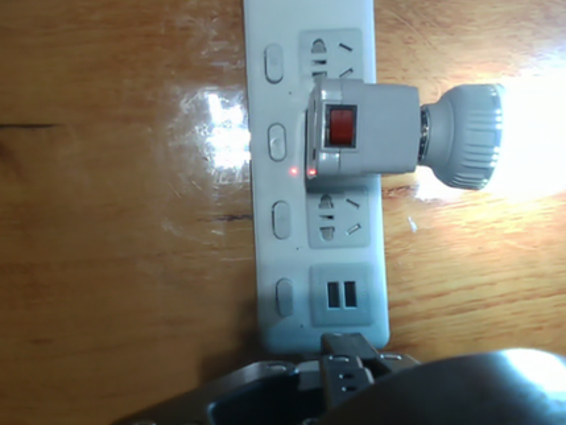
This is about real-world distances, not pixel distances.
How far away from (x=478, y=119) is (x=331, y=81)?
0.065 meters

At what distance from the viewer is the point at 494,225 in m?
0.361

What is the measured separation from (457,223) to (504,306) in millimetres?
56

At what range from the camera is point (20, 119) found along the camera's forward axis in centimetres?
34.6

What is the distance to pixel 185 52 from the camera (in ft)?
1.152

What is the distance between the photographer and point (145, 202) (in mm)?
350

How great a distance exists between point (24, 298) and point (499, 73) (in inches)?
12.23

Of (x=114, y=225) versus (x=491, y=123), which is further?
(x=114, y=225)

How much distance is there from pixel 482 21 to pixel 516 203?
10.9 cm

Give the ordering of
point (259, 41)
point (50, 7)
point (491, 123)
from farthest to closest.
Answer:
point (50, 7) → point (259, 41) → point (491, 123)

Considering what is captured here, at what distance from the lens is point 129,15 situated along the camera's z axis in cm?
34.9

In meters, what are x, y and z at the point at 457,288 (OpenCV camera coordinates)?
(0.102, 0.045, 0.360)

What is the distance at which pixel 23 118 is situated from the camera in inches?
13.63

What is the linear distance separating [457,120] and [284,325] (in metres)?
0.138

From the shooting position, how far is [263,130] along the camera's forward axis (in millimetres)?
324

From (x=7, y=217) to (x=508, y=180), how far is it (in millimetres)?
297

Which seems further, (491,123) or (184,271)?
(184,271)

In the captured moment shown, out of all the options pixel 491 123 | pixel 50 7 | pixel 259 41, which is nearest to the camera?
pixel 491 123

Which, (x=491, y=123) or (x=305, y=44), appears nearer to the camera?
(x=491, y=123)

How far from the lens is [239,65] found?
35.3 centimetres

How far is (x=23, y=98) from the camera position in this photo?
346 mm

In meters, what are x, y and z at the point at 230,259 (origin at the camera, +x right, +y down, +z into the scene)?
(-0.031, 0.028, 0.353)

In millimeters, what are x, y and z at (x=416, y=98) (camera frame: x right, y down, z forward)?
(58, -50, 266)
